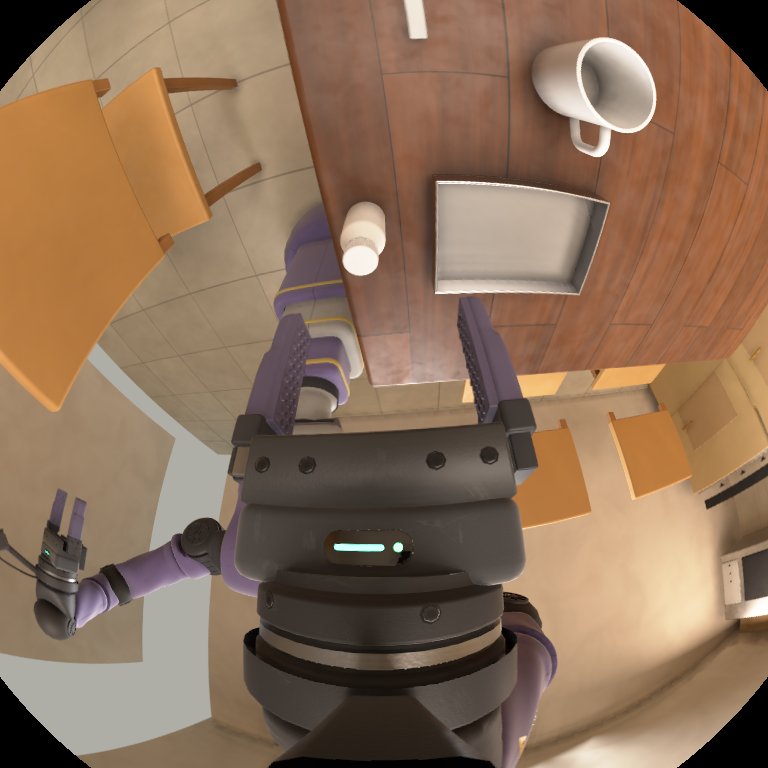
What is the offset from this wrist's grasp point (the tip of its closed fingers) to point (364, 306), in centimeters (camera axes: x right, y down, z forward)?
(-2.7, -8.5, 29.4)

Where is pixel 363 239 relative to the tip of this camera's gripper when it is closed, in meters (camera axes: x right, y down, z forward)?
(-0.017, -0.100, 0.113)

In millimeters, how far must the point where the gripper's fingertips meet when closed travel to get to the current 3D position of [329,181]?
250

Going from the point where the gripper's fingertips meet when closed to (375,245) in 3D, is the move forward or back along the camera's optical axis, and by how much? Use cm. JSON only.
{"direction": "forward", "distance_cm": 11.9}

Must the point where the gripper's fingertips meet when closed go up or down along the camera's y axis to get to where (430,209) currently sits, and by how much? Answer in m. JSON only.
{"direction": "up", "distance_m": 0.176}

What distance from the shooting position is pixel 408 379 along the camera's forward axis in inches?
22.25

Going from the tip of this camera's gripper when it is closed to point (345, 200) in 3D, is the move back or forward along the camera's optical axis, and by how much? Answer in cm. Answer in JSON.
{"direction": "forward", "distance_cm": 16.2}

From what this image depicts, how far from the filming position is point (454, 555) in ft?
0.170

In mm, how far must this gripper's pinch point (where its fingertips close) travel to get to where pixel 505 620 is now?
221

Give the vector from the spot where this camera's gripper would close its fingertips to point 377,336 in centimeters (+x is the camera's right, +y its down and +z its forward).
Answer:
(-0.9, -4.8, 34.5)

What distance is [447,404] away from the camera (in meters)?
2.077

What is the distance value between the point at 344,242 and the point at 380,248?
36 mm

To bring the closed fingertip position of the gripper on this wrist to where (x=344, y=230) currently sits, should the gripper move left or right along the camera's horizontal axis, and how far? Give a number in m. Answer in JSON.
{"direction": "left", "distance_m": 0.037}

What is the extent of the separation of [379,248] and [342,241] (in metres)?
0.037

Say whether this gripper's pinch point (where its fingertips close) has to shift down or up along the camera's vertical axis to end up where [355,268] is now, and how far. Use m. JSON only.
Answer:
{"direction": "up", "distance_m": 0.075}

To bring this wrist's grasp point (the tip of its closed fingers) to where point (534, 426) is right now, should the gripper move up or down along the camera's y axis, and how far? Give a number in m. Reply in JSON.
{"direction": "down", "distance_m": 0.042}

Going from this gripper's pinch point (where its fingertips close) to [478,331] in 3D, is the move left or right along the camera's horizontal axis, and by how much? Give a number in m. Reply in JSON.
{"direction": "right", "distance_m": 0.037}

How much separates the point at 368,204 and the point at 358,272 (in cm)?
10.3

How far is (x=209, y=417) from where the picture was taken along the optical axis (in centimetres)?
225.8

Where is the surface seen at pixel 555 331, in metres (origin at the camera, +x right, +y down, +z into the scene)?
(0.306, -0.094, 0.453)
